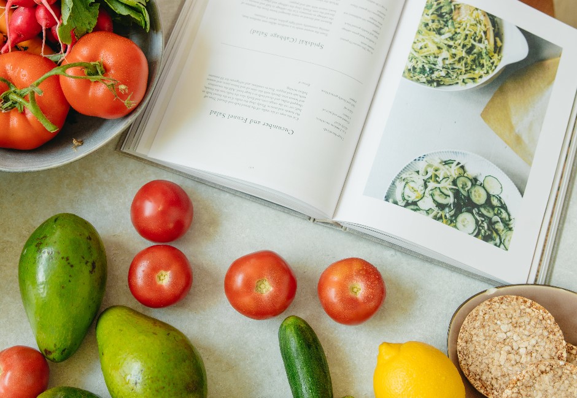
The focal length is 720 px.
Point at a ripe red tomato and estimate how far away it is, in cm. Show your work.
Position in the image: (115, 68)
Edges: (89, 115), (123, 37)
Span in the image = sqrt((123 - 89)**2 + (115 - 37)**2) = 85 px
Actual span ~ 8.0 cm
Depth = focal length * actual span / span in the image = 720 * 8.0 / 85 = 67.8 cm
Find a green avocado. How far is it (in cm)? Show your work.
Position in the image: (62, 283)
Edges: (56, 361), (66, 213)
Span in the image = sqrt((66 - 56)**2 + (361 - 213)**2) = 148 px
Actual span ~ 14.3 cm
Depth = focal length * actual span / span in the image = 720 * 14.3 / 148 = 69.6 cm
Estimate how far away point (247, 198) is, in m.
0.790
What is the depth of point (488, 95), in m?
0.784
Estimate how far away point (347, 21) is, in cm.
77.9
